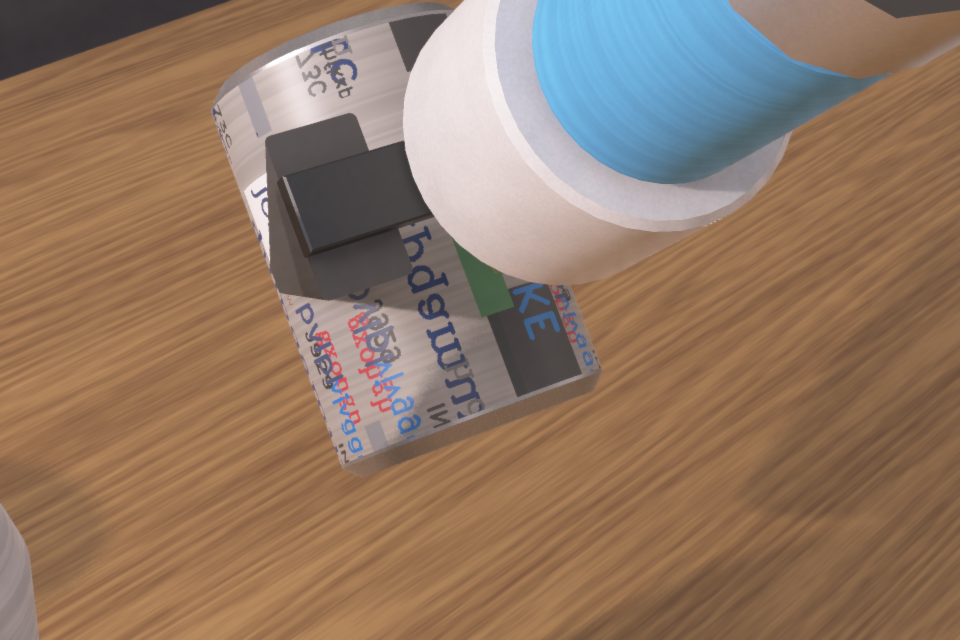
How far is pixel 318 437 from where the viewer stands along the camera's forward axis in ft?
2.141

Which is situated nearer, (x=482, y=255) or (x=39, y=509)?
(x=482, y=255)

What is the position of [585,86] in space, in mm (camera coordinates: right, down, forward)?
(19, -41, 326)

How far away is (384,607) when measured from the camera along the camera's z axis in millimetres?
575

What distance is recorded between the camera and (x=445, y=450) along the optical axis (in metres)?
0.649

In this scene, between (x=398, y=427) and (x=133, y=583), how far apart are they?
162mm

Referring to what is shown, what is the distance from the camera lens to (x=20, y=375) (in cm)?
68.0

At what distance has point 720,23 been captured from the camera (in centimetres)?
28.4

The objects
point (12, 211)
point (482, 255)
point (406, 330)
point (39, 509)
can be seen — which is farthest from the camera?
point (12, 211)

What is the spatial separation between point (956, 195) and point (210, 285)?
0.341 metres

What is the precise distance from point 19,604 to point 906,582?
32.8 centimetres

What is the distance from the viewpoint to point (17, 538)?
14.55 inches

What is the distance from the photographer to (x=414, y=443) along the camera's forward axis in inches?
18.00

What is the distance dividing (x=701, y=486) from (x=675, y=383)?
0.065 meters

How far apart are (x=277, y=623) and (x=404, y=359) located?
0.478ft

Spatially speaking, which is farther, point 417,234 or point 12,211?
point 12,211

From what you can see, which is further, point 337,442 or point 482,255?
point 337,442

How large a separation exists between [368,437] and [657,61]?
0.607ft

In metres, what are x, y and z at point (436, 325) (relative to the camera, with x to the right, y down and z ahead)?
(-0.011, 0.001, 0.455)

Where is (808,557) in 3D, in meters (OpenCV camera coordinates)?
(0.108, 0.078, 0.604)

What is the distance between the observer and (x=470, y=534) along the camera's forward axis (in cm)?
60.8

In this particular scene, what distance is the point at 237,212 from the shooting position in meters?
0.796

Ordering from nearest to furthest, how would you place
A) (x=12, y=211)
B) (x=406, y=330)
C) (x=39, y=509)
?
1. (x=406, y=330)
2. (x=39, y=509)
3. (x=12, y=211)
